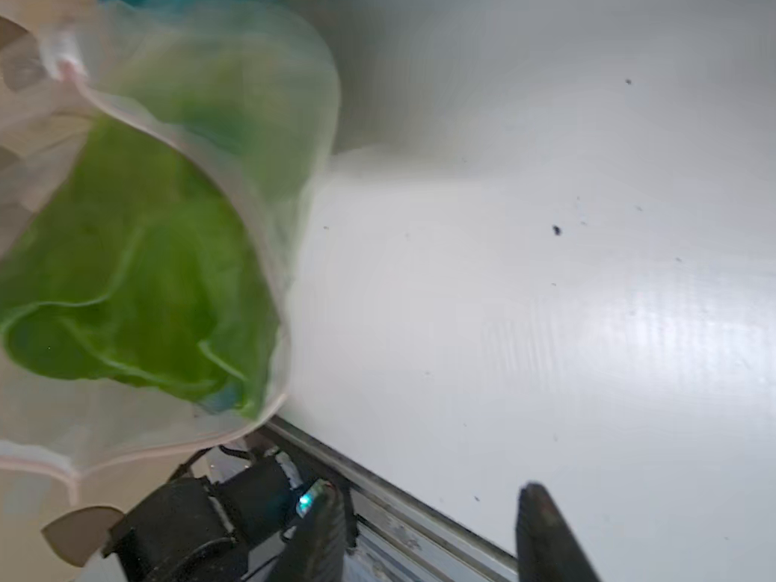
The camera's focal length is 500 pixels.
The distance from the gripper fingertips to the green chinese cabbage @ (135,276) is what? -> My estimate: 114mm.
